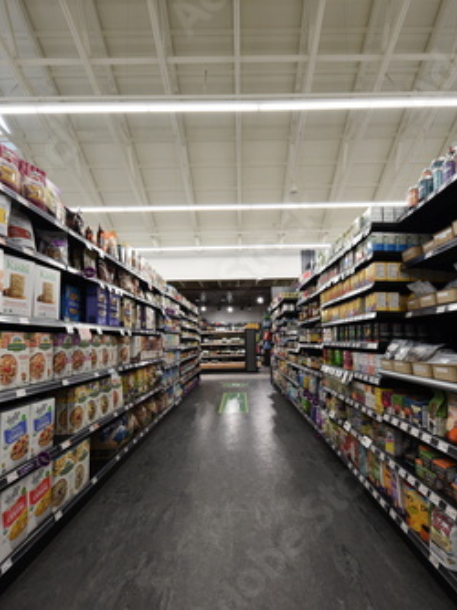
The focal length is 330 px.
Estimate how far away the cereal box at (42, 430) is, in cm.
211.1
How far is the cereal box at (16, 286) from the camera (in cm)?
199.1
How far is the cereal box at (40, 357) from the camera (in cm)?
219.3
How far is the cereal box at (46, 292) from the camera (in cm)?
224.7
